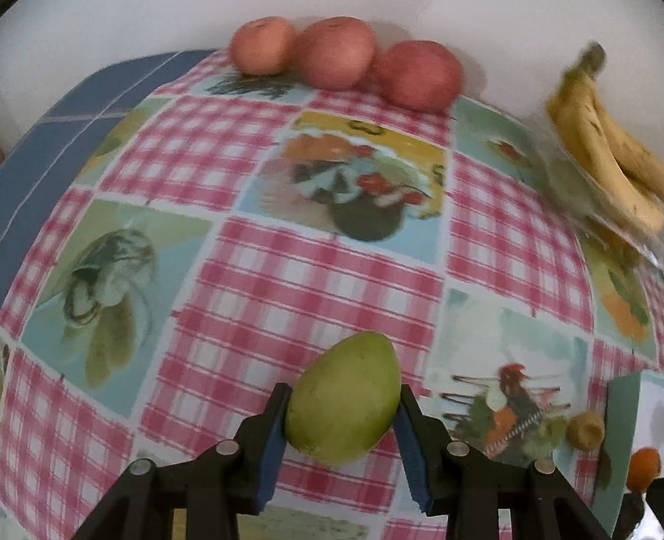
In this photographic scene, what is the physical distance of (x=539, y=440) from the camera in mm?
116

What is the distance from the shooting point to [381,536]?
0.092 meters

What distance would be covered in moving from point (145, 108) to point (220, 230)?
19.5 cm

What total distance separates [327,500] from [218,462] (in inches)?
2.75

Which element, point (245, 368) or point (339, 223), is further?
point (339, 223)

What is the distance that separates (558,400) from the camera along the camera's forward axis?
126mm

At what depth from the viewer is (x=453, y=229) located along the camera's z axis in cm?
16.8

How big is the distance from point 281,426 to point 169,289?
0.095 m

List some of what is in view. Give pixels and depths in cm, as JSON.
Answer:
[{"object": "green mango-like fruit", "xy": [343, 404], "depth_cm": 8.5}]

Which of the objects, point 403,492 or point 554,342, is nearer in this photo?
point 403,492

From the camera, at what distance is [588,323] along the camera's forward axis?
14.7 cm

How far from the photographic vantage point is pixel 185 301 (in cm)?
13.7

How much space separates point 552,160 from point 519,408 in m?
0.187

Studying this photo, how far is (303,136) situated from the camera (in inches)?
7.75

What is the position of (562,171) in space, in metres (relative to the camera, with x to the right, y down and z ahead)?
(0.173, -0.083, 0.171)

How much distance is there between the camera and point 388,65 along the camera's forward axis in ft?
0.686

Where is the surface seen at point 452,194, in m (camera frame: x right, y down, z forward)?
(0.078, -0.051, 0.183)

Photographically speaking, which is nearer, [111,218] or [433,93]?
[111,218]
